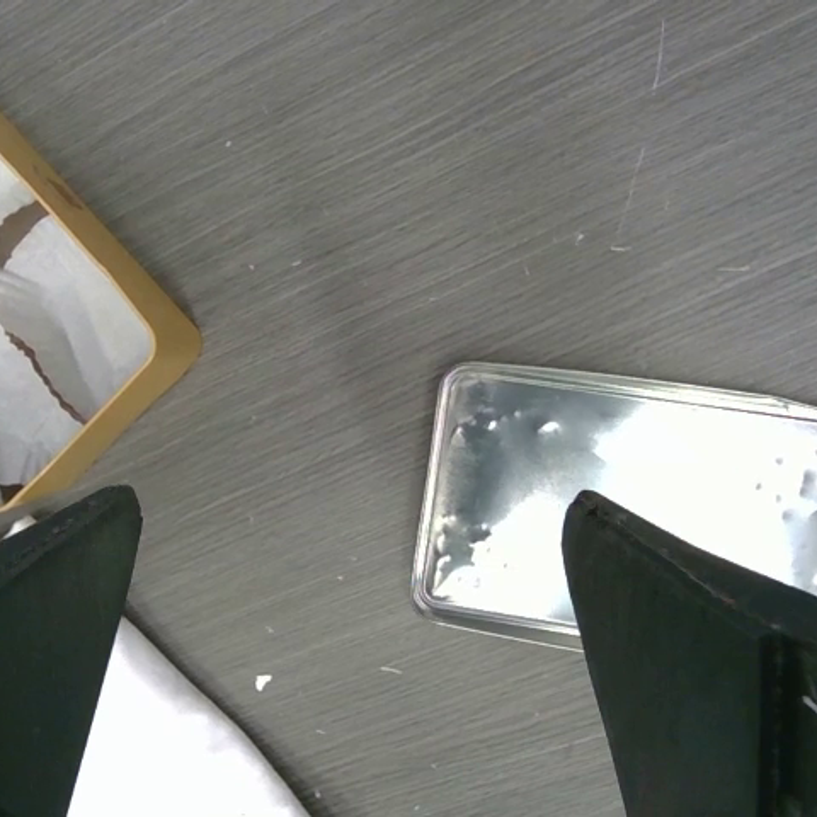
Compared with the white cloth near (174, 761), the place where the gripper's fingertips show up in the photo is higher.
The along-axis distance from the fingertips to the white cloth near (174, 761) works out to 18 millimetres.
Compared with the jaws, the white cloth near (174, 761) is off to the left.
